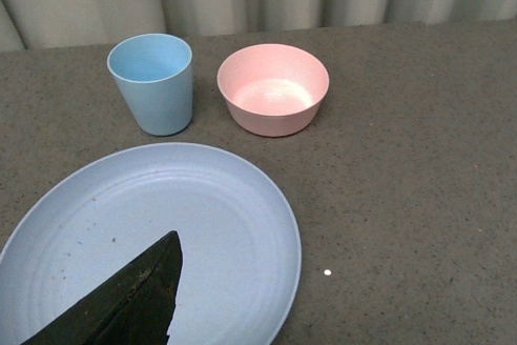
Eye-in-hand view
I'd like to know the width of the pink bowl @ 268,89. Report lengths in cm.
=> 11.3 cm wide.
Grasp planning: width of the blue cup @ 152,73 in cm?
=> Best guess: 6.5 cm.
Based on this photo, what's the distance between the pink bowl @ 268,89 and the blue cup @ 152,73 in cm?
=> Roughly 13.1 cm.
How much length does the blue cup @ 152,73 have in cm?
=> Around 9.8 cm long.
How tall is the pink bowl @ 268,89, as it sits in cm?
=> It stands 4.6 cm high.
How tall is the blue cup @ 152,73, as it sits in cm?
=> I'd say 8.6 cm.
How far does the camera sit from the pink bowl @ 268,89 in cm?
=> Roughly 49.9 cm from the viewpoint.
